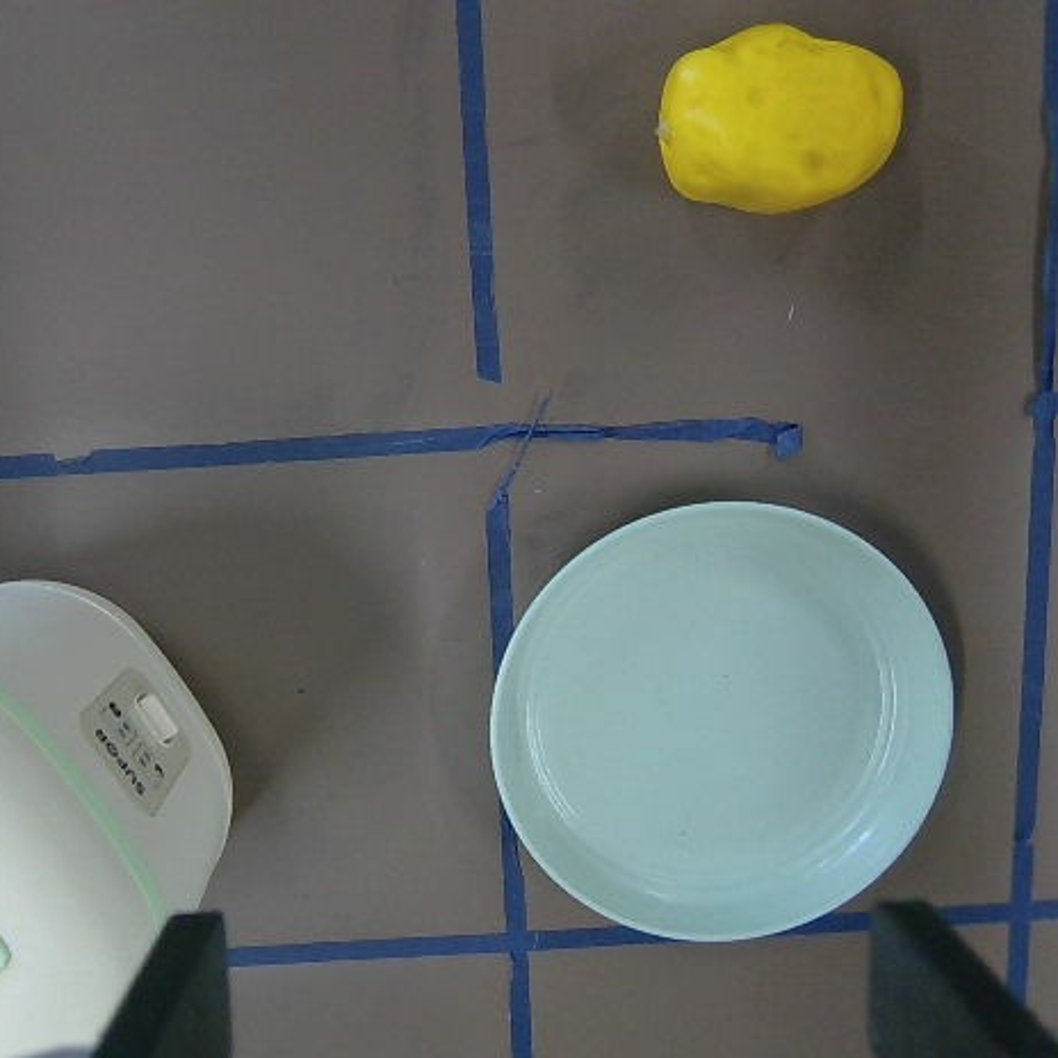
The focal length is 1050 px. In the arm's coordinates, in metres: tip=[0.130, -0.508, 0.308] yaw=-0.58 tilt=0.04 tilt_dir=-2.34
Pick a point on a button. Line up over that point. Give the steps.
Button: pixel (156, 717)
Where the gripper would land: (497, 587)
Error right in the image ≈ -0.131 m
Error up in the image ≈ -0.034 m
Image right, in the arm's axes = (cos(yaw), sin(yaw)) = (cos(-0.58), sin(-0.58)) = (0.836, -0.548)
Image up, in the arm's axes = (-sin(yaw), cos(yaw)) = (0.548, 0.836)
Move = error right · image right + error up · image up = -0.131 · (0.836, -0.548) + (-0.034) · (0.548, 0.836) = (-0.128, 0.043) m
Goal = tip + move = (0.130, -0.508) + (-0.128, 0.043) = (0.002, -0.465) m
Distance to move = √((-0.128)² + 0.043²) = 0.135 m
Lined up before moving (within 0.02 m)? 0.135 ≥ 0.02, so no
